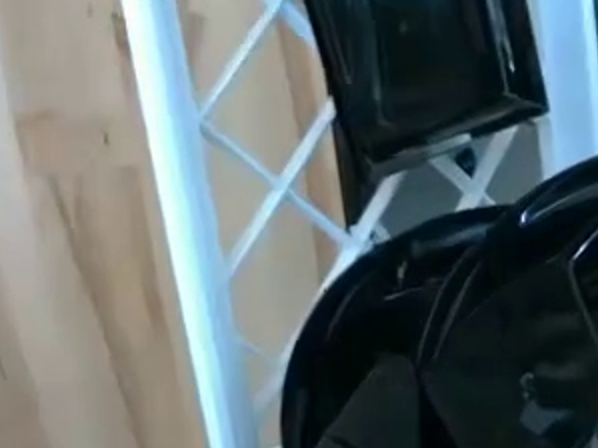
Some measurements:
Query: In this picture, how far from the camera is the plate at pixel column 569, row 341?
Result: The camera is 13.5cm from the plate at pixel column 569, row 341.
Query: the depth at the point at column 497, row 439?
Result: About 7.2cm from the camera.
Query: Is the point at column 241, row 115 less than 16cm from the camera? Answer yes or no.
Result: No.
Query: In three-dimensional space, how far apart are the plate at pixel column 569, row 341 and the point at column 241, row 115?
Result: Estimated: 20.3cm.
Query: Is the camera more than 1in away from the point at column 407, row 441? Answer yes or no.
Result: Yes.
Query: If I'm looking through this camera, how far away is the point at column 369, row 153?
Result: 14.6cm, roughly.
